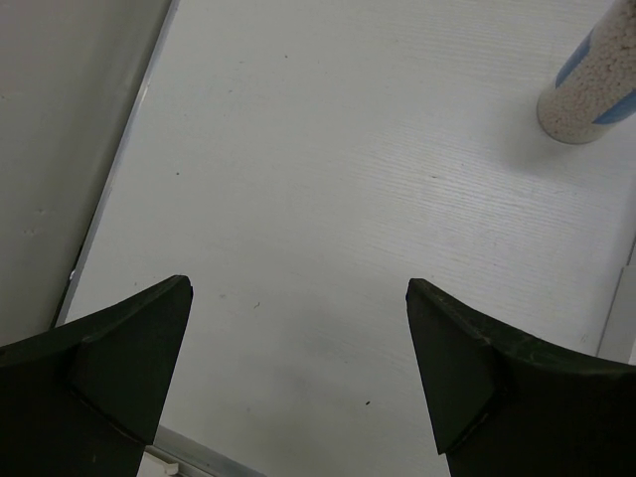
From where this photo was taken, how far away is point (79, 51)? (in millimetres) Around 378 millimetres
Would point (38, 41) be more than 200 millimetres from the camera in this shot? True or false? True
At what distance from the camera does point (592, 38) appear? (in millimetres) Around 235 millimetres
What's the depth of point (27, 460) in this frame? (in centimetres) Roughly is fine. Around 7 centimetres
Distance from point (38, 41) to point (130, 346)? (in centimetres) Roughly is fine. Around 37 centimetres
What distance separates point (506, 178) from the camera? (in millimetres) Around 322 millimetres
